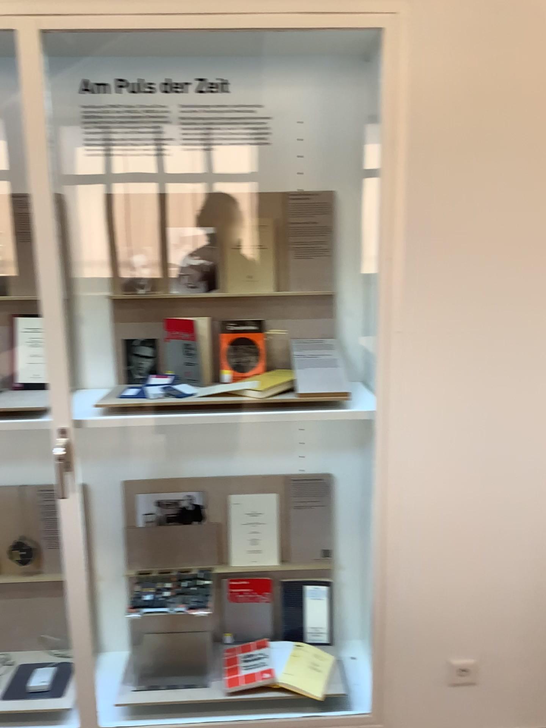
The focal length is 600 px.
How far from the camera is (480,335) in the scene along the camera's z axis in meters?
1.65

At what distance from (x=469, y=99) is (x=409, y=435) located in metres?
0.89

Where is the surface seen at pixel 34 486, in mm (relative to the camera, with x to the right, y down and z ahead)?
(-792, 434, 2012)

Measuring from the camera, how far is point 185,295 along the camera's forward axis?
1919mm

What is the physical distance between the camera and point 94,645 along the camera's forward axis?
206 cm

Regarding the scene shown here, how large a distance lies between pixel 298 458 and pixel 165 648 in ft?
2.80

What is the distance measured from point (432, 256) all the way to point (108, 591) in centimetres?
157

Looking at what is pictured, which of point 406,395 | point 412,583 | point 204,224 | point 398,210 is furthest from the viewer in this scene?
point 204,224

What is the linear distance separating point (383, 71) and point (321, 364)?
0.85 metres

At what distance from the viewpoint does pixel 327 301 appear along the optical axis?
6.48 ft

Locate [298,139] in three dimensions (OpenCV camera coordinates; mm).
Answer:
(84, -678, 1888)

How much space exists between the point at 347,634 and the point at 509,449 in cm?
90

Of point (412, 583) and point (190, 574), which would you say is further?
point (190, 574)

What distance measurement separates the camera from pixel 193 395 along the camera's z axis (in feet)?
5.66

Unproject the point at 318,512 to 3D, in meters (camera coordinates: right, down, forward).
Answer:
(0.16, 0.54, 2.09)

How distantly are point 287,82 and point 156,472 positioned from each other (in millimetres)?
1329

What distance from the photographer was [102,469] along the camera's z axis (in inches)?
81.0

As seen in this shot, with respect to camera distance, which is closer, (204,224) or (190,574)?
(204,224)

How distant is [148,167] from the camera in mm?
1878

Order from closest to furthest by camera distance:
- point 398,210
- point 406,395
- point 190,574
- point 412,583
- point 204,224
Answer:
1. point 398,210
2. point 406,395
3. point 412,583
4. point 204,224
5. point 190,574

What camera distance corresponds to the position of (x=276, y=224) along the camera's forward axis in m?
1.91

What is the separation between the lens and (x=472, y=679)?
1854 millimetres
